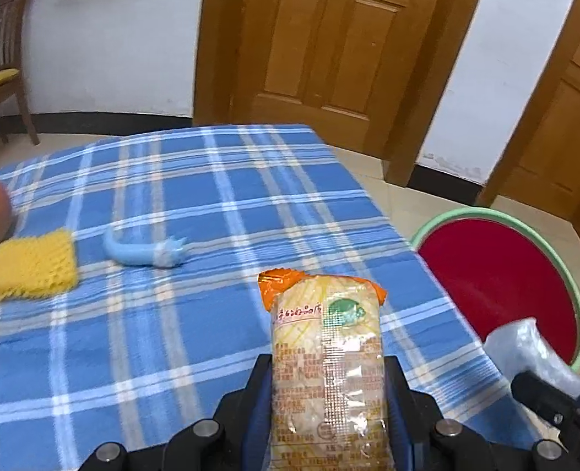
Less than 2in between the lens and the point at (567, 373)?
nope

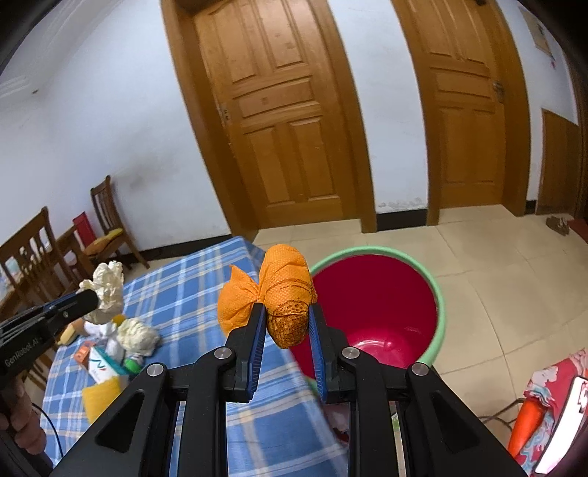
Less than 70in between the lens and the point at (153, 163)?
yep

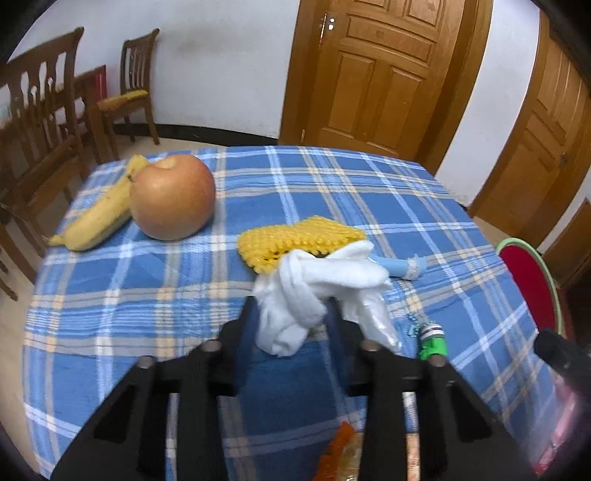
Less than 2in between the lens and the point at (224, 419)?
nope

